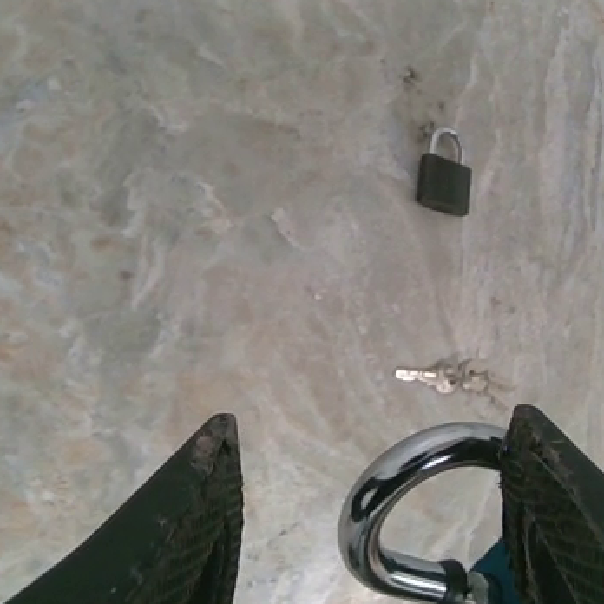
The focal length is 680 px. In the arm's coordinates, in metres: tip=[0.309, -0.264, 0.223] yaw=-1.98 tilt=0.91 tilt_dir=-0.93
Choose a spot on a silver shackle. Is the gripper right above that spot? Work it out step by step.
Silver shackle: pixel (441, 584)
Going straight down, the gripper lands at: (85, 419)
Offset right in the picture ≈ 0.019 m
Offset up in the picture ≈ -0.022 m
Picture right, in the arm's axes = (cos(yaw), sin(yaw)) = (cos(-1.98), sin(-1.98)) = (-0.398, -0.917)
Picture up, in the arm's axes = (-sin(yaw), cos(yaw)) = (0.917, -0.398)
Move = offset right × picture right + offset up × picture up = 0.019 × (-0.398, -0.917) + (-0.022) × (0.917, -0.398) = (-0.028, -0.009) m
Target = tip + move = (0.309, -0.264) + (-0.028, -0.009) = (0.281, -0.273) m
Length of the move = √((-0.028)² + (-0.009)²) = 0.029 m
Lined up (within 0.02 m)? 0.029 ≥ 0.02, so no
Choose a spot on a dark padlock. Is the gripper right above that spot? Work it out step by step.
Dark padlock: pixel (441, 179)
Going straight down, the gripper lands at: (85, 419)
Offset right in the picture ≈ 0.174 m
Offset up in the picture ≈ 0.126 m
Picture right, in the arm's axes = (cos(yaw), sin(yaw)) = (cos(-1.98), sin(-1.98)) = (-0.398, -0.917)
Picture up, in the arm's axes = (-sin(yaw), cos(yaw)) = (0.917, -0.398)
Move = offset right × picture right + offset up × picture up = 0.174 × (-0.398, -0.917) + 0.126 × (0.917, -0.398) = (0.046, -0.210) m
Target = tip + move = (0.309, -0.264) + (0.046, -0.210) = (0.355, -0.474) m
Length of the move = √(0.046² + (-0.210)²) = 0.215 m
Lined up (within 0.02 m)? 0.215 ≥ 0.02, so no
